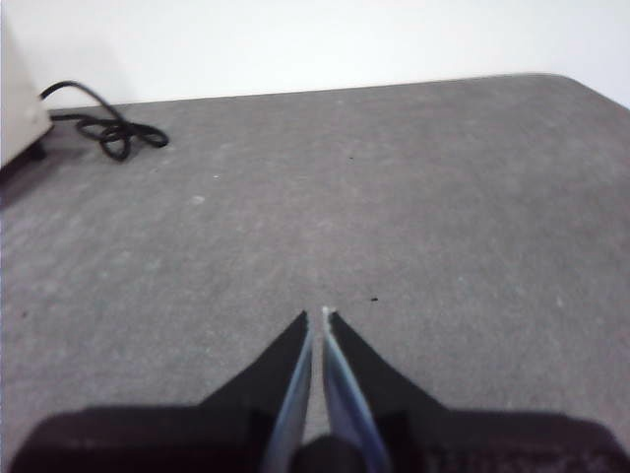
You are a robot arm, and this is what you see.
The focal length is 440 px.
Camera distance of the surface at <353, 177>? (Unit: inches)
about 18.3 in
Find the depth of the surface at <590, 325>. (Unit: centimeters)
about 27.9 cm
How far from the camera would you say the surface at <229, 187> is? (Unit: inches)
about 18.2 in
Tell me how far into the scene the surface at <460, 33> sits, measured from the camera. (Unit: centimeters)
about 69.2 cm
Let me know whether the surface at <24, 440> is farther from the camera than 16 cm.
yes
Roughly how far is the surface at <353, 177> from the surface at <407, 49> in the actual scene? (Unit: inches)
about 13.8 in
